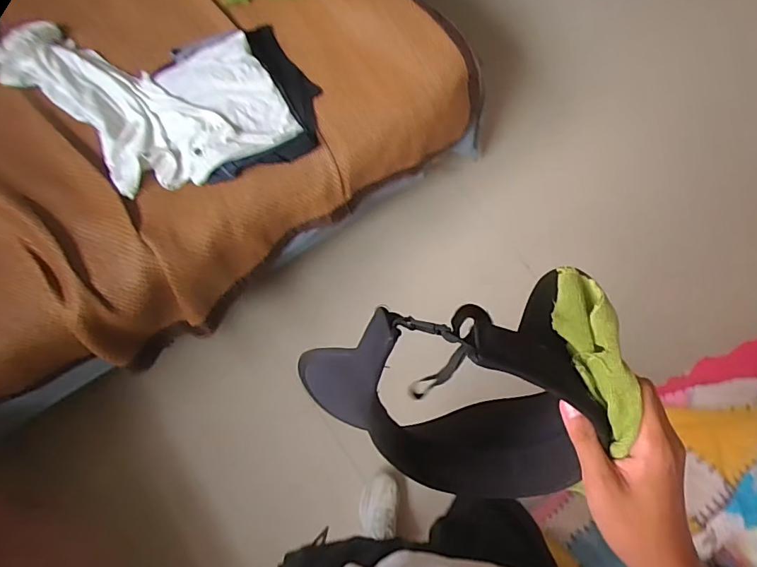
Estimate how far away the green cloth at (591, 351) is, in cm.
34.5
